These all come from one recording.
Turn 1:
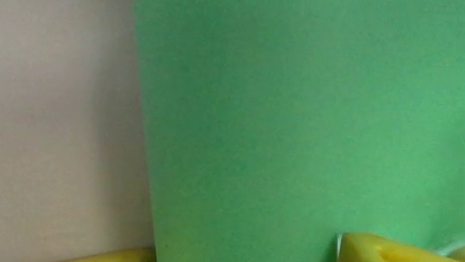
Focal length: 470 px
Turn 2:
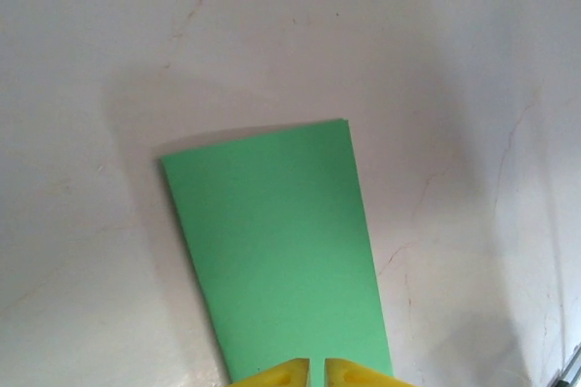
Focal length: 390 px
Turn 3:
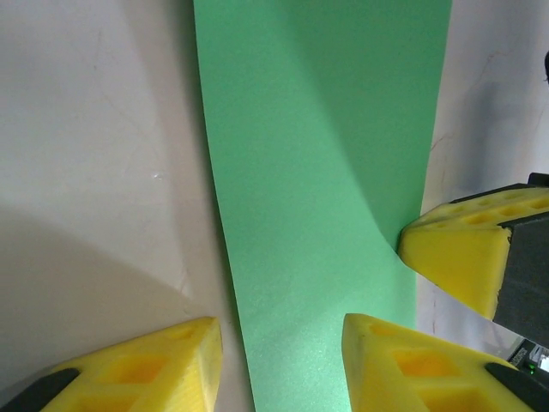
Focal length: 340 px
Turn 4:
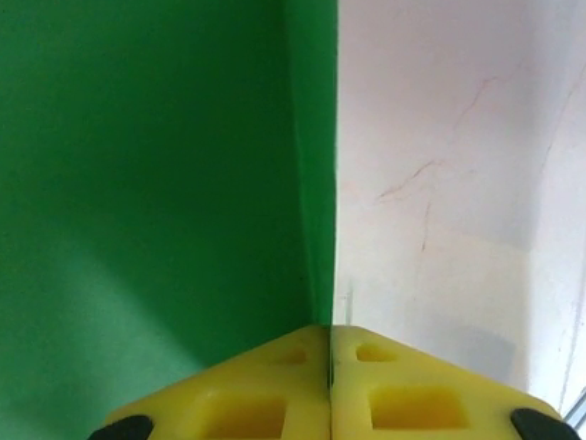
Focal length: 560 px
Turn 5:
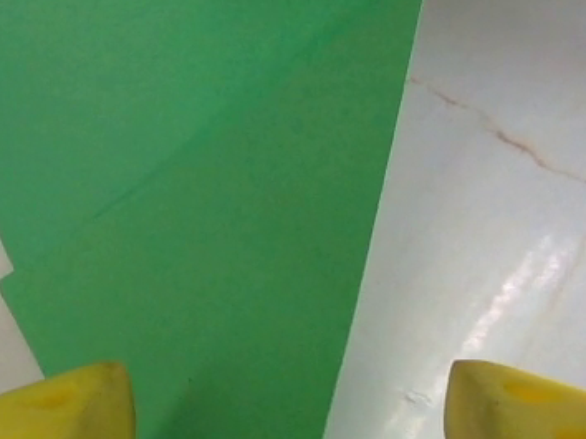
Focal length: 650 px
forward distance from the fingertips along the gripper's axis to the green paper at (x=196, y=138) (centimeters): 5
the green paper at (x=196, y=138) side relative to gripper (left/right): left
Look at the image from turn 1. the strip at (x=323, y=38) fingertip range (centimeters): 5
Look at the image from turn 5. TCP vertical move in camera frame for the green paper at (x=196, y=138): up
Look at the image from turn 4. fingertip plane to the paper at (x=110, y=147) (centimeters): 3
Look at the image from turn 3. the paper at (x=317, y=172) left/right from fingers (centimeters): right: 1
